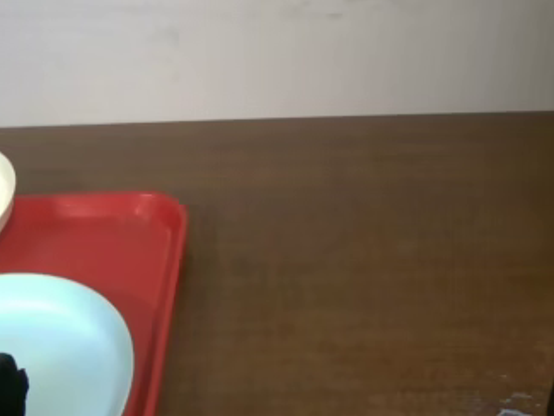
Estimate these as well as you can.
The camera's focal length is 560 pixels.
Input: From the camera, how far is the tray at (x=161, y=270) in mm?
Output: 391
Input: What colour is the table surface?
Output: Dark brown
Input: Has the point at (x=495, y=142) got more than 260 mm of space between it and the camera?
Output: yes
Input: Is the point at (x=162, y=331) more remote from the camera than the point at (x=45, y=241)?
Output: no
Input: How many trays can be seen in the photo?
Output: There is one tray.
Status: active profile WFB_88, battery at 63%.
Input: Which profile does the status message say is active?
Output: The active profile is WFB_88.
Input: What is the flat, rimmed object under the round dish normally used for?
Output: It is normally used for carrying food and dishes.
